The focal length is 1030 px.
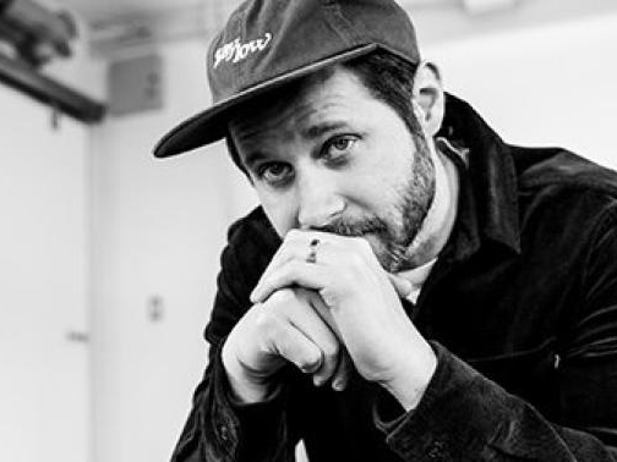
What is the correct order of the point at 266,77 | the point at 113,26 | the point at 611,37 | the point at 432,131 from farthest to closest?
the point at 113,26, the point at 611,37, the point at 432,131, the point at 266,77

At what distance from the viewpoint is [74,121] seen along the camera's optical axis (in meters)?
3.81

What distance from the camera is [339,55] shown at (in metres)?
0.98

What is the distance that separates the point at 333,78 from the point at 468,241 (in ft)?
0.81

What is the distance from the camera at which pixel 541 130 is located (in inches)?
128

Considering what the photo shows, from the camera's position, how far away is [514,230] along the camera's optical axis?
1.11m

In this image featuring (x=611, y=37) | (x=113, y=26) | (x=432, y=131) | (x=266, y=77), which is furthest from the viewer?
(x=113, y=26)

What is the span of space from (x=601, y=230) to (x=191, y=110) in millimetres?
2885

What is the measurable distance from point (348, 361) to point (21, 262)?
2653 mm

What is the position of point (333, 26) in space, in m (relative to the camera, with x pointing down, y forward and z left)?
(-0.20, 1.00, -0.02)

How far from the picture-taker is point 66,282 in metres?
3.63

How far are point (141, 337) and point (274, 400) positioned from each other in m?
2.79

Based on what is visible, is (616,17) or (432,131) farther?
(616,17)

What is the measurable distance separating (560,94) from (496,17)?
1.23ft

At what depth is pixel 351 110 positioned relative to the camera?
3.38 feet

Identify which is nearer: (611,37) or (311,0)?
(311,0)

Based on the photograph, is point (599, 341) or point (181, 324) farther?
point (181, 324)

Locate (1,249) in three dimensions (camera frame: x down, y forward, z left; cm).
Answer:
(6, 332, 98)

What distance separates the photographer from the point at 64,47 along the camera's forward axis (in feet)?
11.6

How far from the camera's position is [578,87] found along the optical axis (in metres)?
3.27

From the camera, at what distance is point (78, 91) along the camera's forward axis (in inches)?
150

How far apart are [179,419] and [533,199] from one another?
2.66 metres

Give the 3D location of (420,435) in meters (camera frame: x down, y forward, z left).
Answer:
(0.17, 0.85, -0.09)
